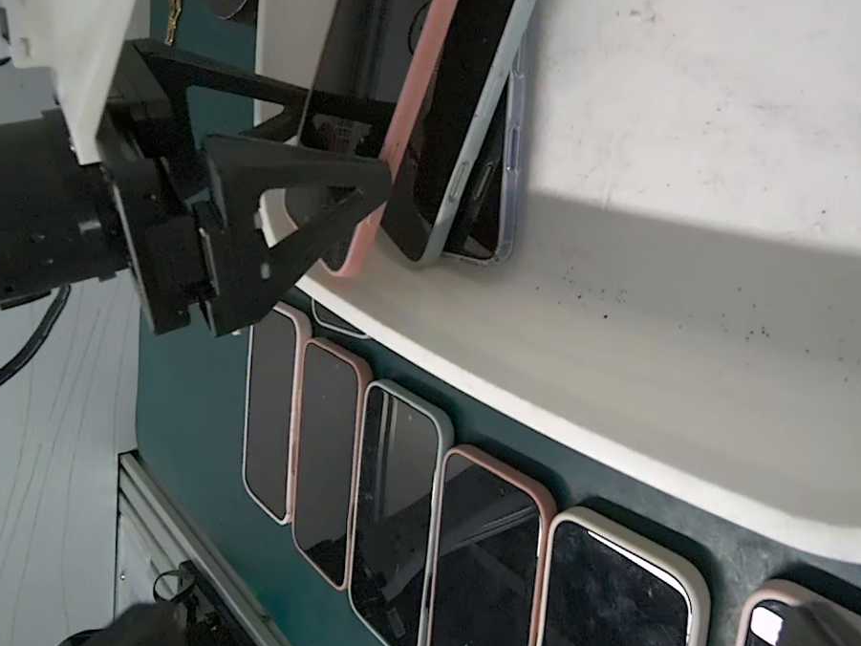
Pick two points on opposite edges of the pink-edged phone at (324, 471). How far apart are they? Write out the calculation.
Real size: about 14.9 cm
Edge pixels: (314, 566), (339, 348)
Size in the image = sqrt((339 - 314)^2 + (566 - 348)^2) = 219 px
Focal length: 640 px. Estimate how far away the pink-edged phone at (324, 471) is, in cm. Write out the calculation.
Distance from the camera = focal length * real size / size in the image = 640 * 14.9 / 219 = 43.5 cm
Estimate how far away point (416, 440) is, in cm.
37.0
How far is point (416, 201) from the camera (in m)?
0.320
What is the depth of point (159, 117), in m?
0.227
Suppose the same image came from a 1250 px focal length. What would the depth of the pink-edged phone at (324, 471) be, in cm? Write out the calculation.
Distance from the camera = focal length * real size / size in the image = 1250 * 14.9 / 219 = 85.0 cm
